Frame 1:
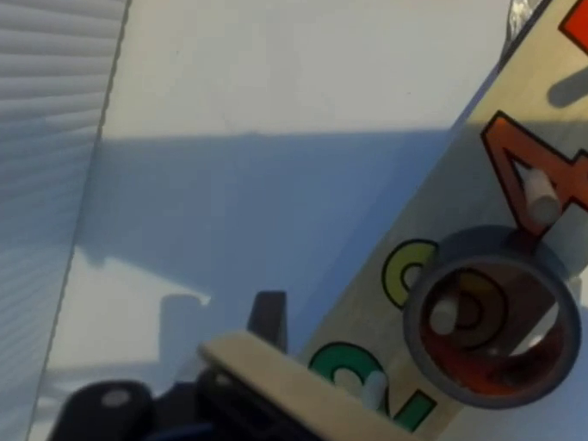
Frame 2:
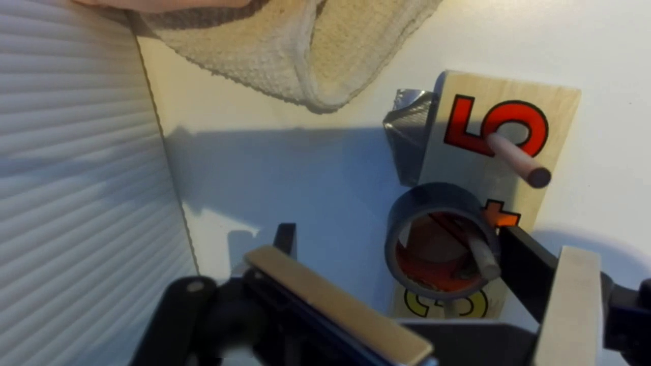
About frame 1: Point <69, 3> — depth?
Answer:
approximately 7.4 inches
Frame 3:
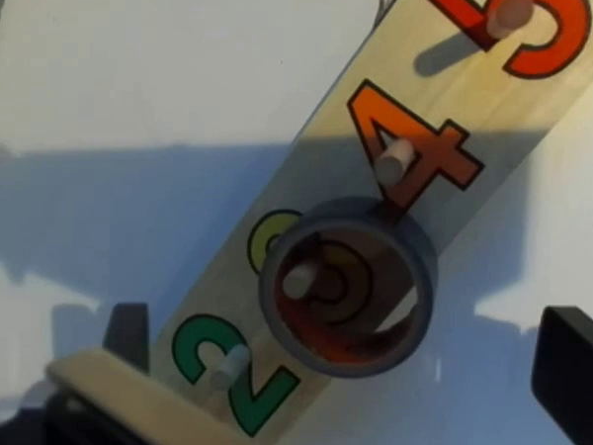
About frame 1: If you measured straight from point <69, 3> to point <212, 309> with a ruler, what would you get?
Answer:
approximately 4.4 inches
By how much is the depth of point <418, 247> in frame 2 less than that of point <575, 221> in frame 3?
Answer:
1.2 inches
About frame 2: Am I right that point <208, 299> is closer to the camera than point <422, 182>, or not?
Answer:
yes
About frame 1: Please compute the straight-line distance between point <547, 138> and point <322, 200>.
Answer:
approximately 3.0 inches
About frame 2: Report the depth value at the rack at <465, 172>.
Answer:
approximately 6.6 inches
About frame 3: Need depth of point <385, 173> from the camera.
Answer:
approximately 8.3 inches
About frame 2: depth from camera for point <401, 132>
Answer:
approximately 7.0 inches
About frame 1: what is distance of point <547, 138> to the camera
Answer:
approximately 6.8 inches
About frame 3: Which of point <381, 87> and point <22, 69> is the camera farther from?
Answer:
point <22, 69>
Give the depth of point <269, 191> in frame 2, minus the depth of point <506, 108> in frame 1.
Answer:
1.1 inches
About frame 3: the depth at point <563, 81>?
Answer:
approximately 7.8 inches
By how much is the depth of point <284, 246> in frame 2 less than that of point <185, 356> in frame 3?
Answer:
4.4 inches
